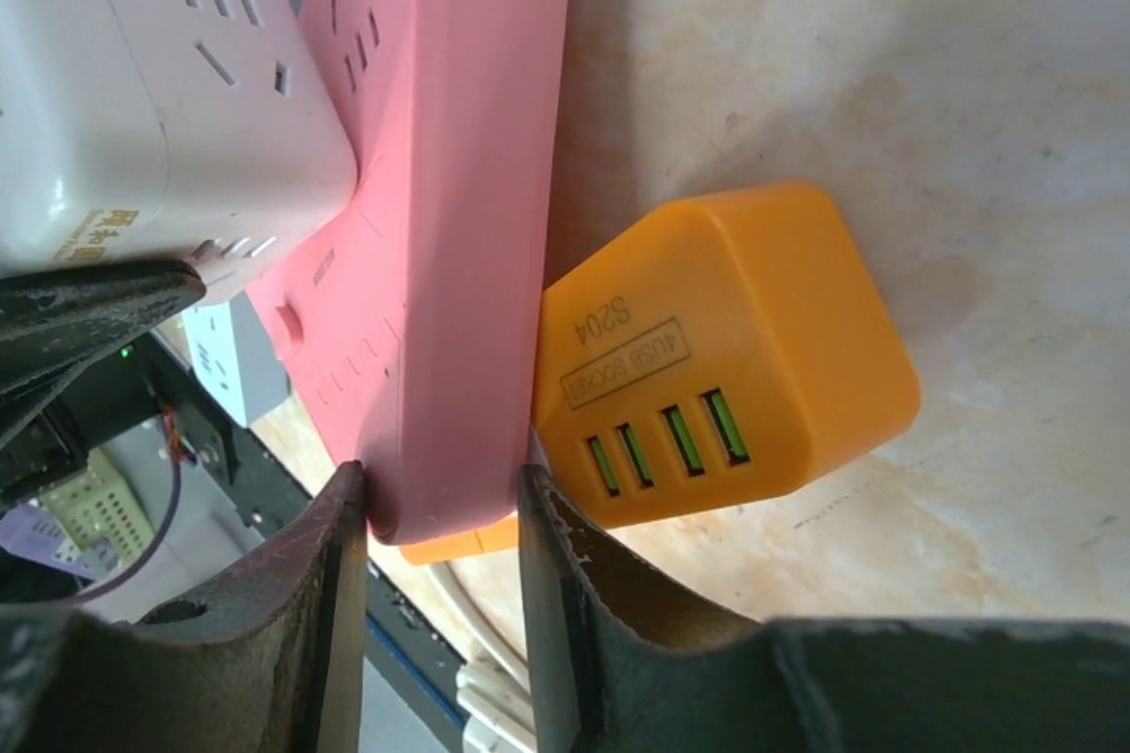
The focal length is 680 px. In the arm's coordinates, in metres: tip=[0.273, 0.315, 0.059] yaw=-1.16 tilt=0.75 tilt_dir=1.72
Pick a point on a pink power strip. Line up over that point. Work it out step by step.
Pink power strip: pixel (400, 298)
Where the gripper would land: (586, 368)
Offset right in the image: about -0.004 m
Offset up in the image: about 0.049 m
Image right, in the arm's axes = (cos(yaw), sin(yaw)) = (cos(-1.16), sin(-1.16)) = (0.399, -0.917)
Image up, in the arm's axes = (-sin(yaw), cos(yaw)) = (0.917, 0.399)
Move = offset right * image right + offset up * image up = -0.004 * (0.399, -0.917) + 0.049 * (0.917, 0.399) = (0.043, 0.023) m
Goal = tip + move = (0.273, 0.315) + (0.043, 0.023) = (0.316, 0.338) m
Length of the move = sqrt(0.043^2 + 0.023^2) = 0.049 m
Lined up already (within 0.02 m)? 0.049 >= 0.02, so no
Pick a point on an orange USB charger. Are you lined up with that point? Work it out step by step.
Orange USB charger: pixel (729, 375)
Where the gripper would land: (586, 368)
Offset right in the image: about 0.047 m
Offset up in the image: about 0.048 m
Image right, in the arm's axes = (cos(yaw), sin(yaw)) = (cos(-1.16), sin(-1.16)) = (0.399, -0.917)
Image up, in the arm's axes = (-sin(yaw), cos(yaw)) = (0.917, 0.399)
Move = offset right * image right + offset up * image up = 0.047 * (0.399, -0.917) + 0.048 * (0.917, 0.399) = (0.063, -0.024) m
Goal = tip + move = (0.273, 0.315) + (0.063, -0.024) = (0.336, 0.291) m
Length of the move = sqrt(0.063^2 + (-0.024)^2) = 0.067 m
Lined up (within 0.02 m)? 0.067 >= 0.02, so no
